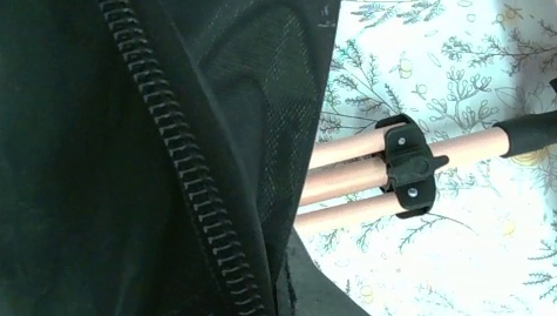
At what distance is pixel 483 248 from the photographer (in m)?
0.371

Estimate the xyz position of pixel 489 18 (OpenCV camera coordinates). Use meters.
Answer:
(0.153, -0.101, 0.370)

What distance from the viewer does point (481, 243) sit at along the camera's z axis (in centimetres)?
37.1

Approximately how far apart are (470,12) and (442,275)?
0.627ft

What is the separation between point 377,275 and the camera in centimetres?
35.9

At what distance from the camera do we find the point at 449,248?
36.7 cm

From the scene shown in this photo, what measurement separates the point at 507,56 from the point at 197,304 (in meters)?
0.352

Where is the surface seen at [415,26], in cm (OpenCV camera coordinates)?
(9.7, -9.3, 36.2)

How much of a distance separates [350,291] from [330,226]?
7.5 cm

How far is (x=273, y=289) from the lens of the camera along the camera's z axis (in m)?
0.093

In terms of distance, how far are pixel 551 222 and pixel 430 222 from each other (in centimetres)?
9.7

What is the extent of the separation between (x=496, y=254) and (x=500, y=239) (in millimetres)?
12

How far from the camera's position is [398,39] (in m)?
0.360

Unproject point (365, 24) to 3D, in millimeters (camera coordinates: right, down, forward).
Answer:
(60, -93, 356)

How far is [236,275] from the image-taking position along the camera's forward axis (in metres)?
0.084

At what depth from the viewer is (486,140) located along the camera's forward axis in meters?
0.322

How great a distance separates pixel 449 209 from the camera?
367mm

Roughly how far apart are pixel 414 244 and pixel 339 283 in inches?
2.41
